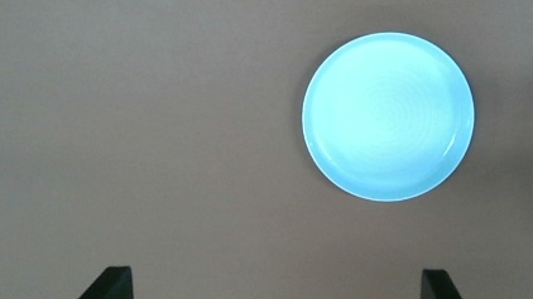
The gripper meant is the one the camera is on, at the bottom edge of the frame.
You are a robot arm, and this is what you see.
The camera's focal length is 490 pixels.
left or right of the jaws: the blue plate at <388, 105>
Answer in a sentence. To reach the blue plate at <388, 105>, the hand has to go right.
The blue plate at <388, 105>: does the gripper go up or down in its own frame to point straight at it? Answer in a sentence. In the gripper frame, the vertical direction toward the blue plate at <388, 105> is up.
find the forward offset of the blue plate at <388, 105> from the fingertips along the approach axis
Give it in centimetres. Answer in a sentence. In the pointing direction, the distance still to close between the jaws and the blue plate at <388, 105> is 37.8 cm.
